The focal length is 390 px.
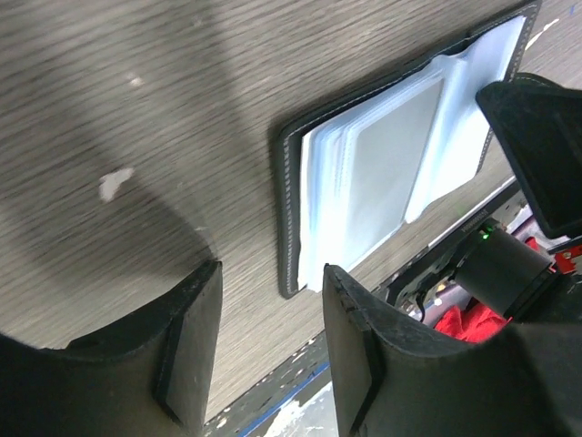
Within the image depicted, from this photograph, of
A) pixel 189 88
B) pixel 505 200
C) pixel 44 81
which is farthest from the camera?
pixel 505 200

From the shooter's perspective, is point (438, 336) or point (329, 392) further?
point (329, 392)

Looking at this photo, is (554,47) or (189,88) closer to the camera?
(189,88)

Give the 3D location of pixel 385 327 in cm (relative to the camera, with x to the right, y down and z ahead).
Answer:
(2.0, 2.3, 8.2)

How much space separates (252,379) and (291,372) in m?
0.048

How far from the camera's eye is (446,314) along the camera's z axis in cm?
53.2

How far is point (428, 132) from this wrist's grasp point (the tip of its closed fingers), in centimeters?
9.1

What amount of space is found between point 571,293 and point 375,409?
288mm

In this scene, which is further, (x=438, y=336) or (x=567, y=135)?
(x=567, y=135)

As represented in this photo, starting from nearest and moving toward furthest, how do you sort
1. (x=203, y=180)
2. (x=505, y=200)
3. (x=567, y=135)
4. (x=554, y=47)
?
(x=203, y=180), (x=567, y=135), (x=554, y=47), (x=505, y=200)

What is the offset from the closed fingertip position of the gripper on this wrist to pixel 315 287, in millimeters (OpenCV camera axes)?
(20, 16, 50)

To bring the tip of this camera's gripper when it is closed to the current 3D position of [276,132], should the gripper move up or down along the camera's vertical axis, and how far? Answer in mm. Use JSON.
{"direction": "up", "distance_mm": 47}

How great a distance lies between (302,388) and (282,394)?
0.026 metres

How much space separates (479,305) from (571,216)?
1.458 feet

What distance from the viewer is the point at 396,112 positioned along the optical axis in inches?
5.67

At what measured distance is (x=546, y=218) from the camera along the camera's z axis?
0.166m

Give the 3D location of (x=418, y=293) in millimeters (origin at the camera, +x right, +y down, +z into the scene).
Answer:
(110, 65, 343)

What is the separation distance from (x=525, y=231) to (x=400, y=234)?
233 millimetres

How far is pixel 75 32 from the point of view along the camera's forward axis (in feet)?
0.245

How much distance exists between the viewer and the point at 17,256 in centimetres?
9.4

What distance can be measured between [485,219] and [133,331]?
33.5cm

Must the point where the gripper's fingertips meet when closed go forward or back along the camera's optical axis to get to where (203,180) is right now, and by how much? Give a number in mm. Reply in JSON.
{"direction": "back", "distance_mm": 30}

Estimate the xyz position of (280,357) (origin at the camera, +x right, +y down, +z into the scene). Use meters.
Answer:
(-0.007, 0.089, 0.252)

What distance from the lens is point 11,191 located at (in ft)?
0.275

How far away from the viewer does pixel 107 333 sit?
0.078m

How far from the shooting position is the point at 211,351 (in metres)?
0.126

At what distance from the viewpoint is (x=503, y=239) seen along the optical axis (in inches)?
13.18
